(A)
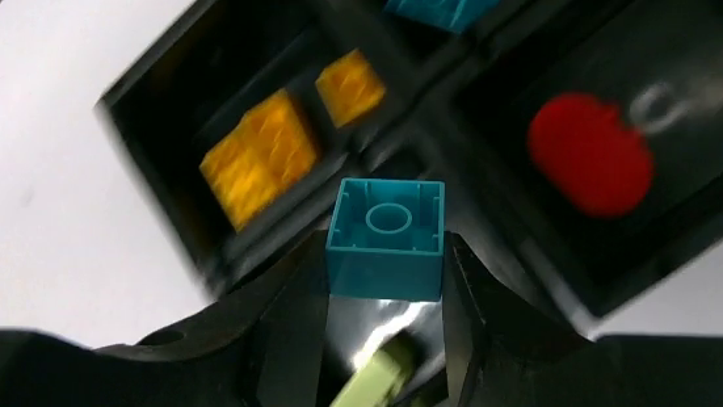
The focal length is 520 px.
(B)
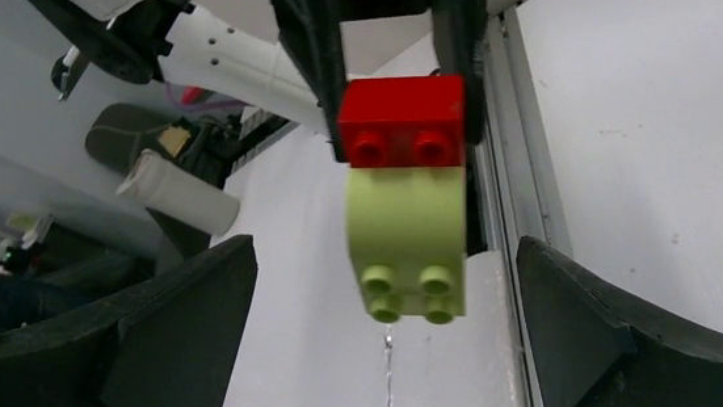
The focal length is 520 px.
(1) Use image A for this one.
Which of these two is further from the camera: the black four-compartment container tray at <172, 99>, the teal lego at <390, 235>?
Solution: Ranking the black four-compartment container tray at <172, 99> and the teal lego at <390, 235> by depth, the farther comes out as the black four-compartment container tray.
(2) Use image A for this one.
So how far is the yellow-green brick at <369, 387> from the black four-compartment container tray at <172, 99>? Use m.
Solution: The yellow-green brick at <369, 387> and the black four-compartment container tray at <172, 99> sit about 0.199 meters from each other.
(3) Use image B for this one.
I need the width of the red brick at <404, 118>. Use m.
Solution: The span of the red brick at <404, 118> from edge to edge is 0.032 meters.
